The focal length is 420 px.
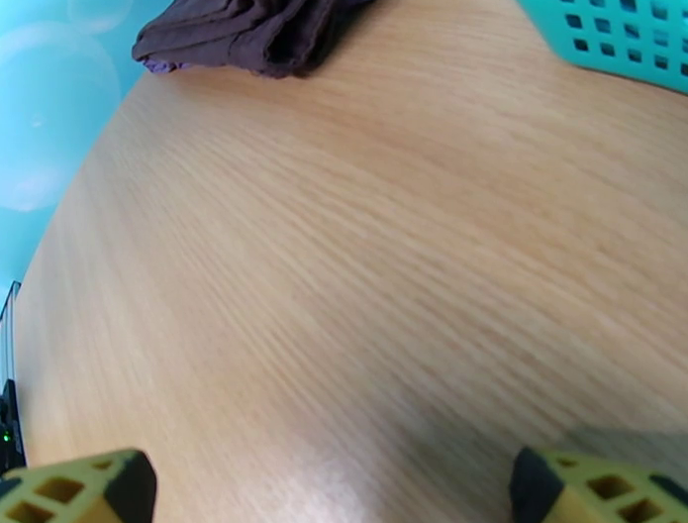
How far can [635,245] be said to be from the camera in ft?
0.335

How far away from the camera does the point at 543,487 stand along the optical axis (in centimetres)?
7.6

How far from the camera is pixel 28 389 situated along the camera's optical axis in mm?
320

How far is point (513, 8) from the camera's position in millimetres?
163

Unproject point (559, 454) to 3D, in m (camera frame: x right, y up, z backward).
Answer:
(0.053, -0.046, -0.082)

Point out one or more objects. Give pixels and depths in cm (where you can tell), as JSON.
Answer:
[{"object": "trousers", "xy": [265, 6], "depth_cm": 19.2}, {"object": "green plastic mesh basket", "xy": [622, 21]}]

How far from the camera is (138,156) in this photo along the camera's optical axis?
12.75 inches

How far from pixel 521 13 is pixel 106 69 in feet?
1.817

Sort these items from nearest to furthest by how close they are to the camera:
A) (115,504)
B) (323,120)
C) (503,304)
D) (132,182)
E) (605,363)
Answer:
(115,504), (605,363), (503,304), (323,120), (132,182)

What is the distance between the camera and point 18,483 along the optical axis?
55 mm

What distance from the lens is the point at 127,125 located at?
0.387 metres

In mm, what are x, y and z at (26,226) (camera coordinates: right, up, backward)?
(-488, 58, -492)

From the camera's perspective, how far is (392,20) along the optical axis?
8.08 inches

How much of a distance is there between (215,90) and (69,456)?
29.8 centimetres

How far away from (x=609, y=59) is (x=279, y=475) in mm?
195

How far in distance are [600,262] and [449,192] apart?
2.36 inches

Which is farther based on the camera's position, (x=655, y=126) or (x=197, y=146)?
(x=197, y=146)

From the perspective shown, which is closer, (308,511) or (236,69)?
(308,511)
